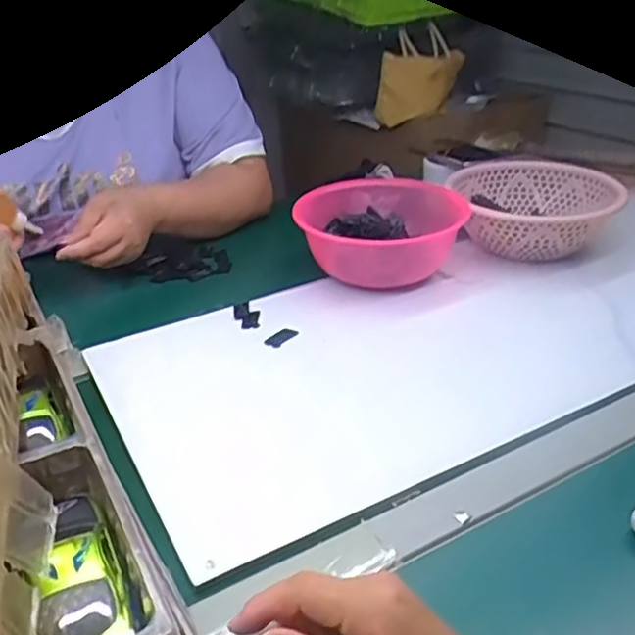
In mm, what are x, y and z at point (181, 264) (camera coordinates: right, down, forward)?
(-169, -67, 837)

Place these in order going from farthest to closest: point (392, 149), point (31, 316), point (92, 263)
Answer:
point (392, 149) > point (92, 263) > point (31, 316)

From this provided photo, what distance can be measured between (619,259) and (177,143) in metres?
0.68

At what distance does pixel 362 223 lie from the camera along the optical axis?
0.82 m

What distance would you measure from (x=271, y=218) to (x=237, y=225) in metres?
0.06

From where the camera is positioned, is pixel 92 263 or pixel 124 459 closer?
pixel 124 459

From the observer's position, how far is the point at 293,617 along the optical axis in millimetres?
302

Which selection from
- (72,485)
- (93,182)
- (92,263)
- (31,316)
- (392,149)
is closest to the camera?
(72,485)

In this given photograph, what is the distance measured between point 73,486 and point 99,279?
472 mm

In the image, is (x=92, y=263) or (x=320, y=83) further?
(x=320, y=83)

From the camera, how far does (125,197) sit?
772mm

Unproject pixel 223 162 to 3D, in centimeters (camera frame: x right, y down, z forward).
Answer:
(-13.0, -21.6, 93.3)

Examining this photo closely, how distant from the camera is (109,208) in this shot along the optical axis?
75.3 cm

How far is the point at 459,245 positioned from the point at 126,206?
1.313ft

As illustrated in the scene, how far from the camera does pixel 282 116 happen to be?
1.71m

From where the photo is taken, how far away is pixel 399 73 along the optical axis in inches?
52.10

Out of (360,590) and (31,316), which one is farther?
(31,316)

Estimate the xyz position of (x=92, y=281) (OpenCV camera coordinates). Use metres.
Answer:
(-0.285, -0.045, 0.850)

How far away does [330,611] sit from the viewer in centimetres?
29.6

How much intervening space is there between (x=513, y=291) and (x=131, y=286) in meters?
0.46

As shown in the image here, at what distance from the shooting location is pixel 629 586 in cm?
43.6

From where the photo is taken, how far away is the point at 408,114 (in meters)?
1.42

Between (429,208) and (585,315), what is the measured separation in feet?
0.72
